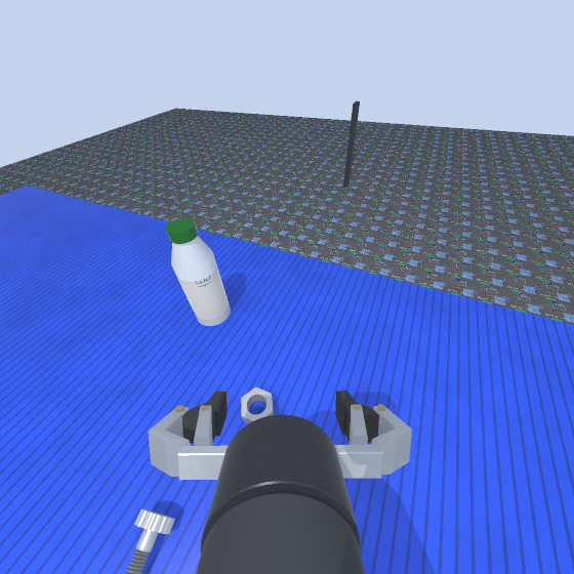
**What's farther from the viewpoint: the bottle at (198, 273) or the spot at pixel (275, 223)? Format: JSON**
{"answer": "spot at pixel (275, 223)"}

**Seen from the camera, which is farther off, the bolt at (148, 537) or the nut at (252, 399)? Format: JSON**
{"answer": "nut"}

**I'm trying to tell which is farther from the camera, the spot at pixel (466, 450) or the spot at pixel (238, 224). Format: JSON**
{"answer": "spot at pixel (238, 224)"}

**How far apart are the bolt at (148, 537) and the bottle at (198, 273) in real space, point to point (millimetres)? Format: JSON**
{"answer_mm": 230}

**Check: the spot at pixel (492, 241) nearer than 3000 mm to camera? Format: JSON**
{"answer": true}

